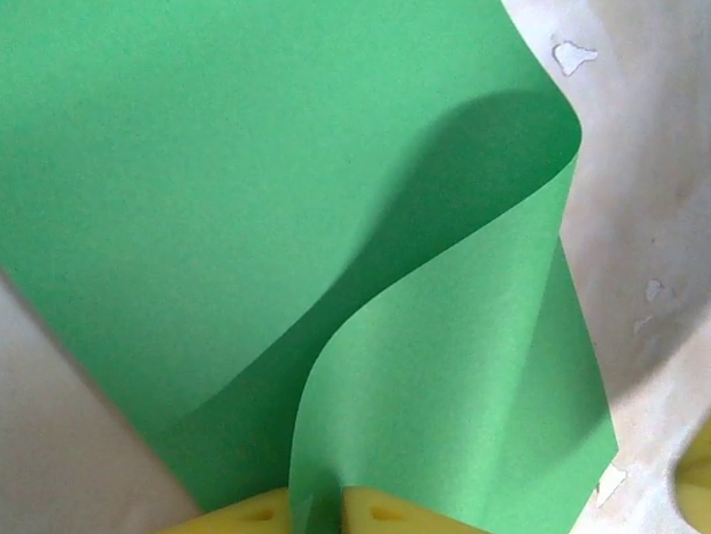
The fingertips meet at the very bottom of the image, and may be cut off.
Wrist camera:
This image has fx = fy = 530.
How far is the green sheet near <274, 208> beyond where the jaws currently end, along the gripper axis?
12 mm
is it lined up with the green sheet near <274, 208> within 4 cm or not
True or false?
false
